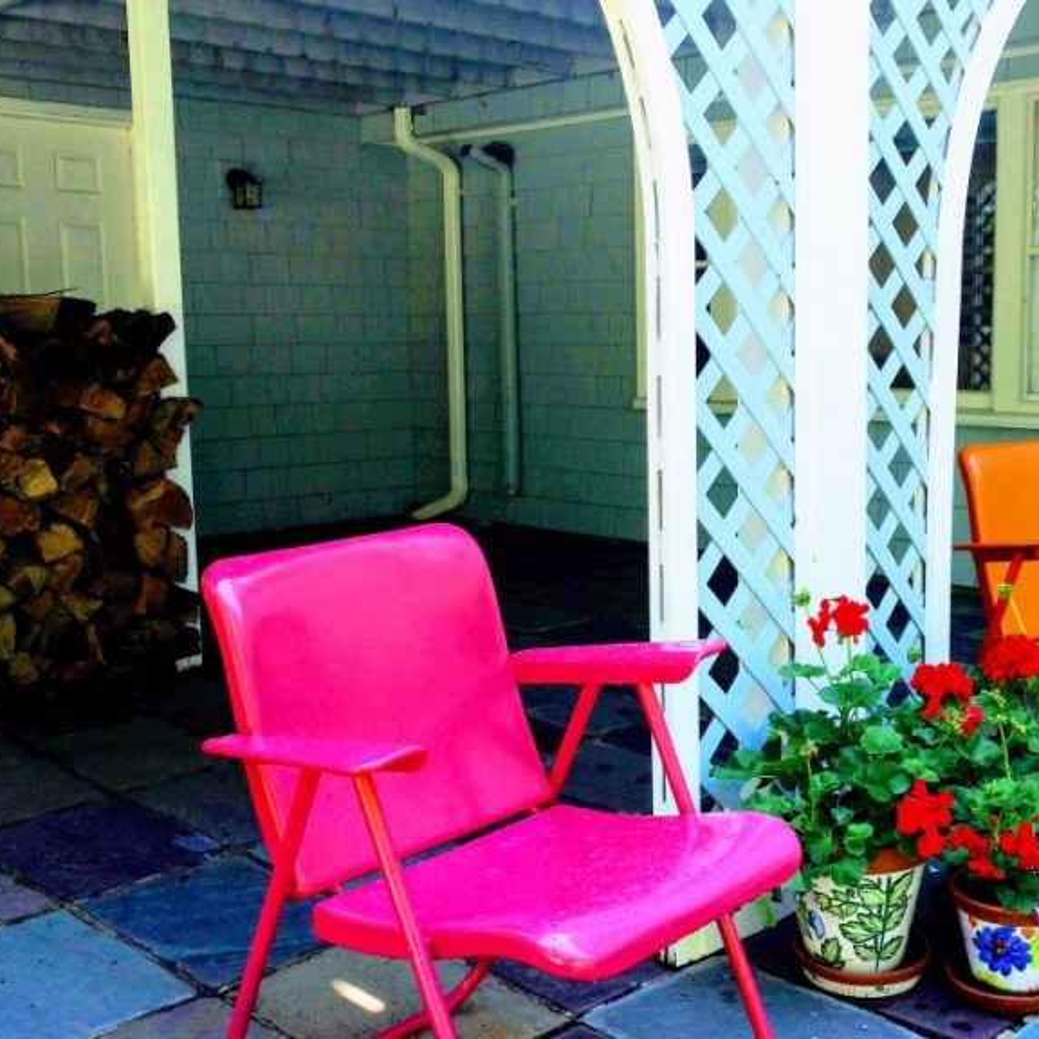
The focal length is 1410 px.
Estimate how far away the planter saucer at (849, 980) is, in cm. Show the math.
Opposite edges: (798, 966), (930, 961)
Actual size: about 22.8 cm
Size in pixels = sqrt((930 - 798)^2 + (966 - 961)^2) = 132 px
Depth = focal length * actual size / size in pixels = 1410 * 22.8 / 132 = 243.5 cm
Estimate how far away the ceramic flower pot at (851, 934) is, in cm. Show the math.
Opposite edges: (885, 851), (885, 997)
Actual size: about 24.9 cm
Size in pixels = 997 - 851 = 146 px
Depth = focal length * actual size / size in pixels = 1410 * 24.9 / 146 = 240.5 cm
